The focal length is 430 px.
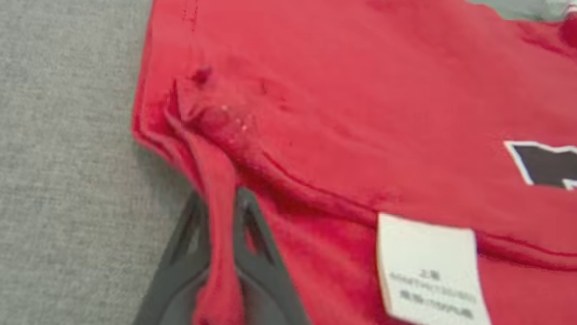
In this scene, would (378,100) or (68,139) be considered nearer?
(68,139)

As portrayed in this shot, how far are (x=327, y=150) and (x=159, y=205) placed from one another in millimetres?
53

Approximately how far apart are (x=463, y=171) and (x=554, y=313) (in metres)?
0.051

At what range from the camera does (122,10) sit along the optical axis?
168mm

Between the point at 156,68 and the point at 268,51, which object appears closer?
the point at 156,68

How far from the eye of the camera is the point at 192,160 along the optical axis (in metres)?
0.109

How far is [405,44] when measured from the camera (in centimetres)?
21.7

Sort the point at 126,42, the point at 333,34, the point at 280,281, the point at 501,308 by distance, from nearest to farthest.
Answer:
the point at 280,281, the point at 501,308, the point at 126,42, the point at 333,34

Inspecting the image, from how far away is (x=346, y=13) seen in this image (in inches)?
8.76

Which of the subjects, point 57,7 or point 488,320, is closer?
point 488,320

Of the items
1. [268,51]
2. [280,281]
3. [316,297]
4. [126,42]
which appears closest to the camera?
[280,281]

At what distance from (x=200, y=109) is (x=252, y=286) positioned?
5.7 cm

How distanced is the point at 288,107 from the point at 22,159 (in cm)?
8.6

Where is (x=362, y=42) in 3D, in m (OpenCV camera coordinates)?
(0.033, -0.055, 0.205)

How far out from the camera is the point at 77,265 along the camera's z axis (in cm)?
9.4

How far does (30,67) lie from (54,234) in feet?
0.220

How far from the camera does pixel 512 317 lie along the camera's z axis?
4.93 inches

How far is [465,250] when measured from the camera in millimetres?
125

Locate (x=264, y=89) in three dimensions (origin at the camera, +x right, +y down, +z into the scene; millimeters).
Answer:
(-8, -26, 151)

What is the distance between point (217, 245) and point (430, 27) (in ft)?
0.611

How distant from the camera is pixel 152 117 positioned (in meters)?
0.121

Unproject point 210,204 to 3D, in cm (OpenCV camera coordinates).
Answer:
(-1.7, 0.9, 9.3)

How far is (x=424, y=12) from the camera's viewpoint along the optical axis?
0.232m
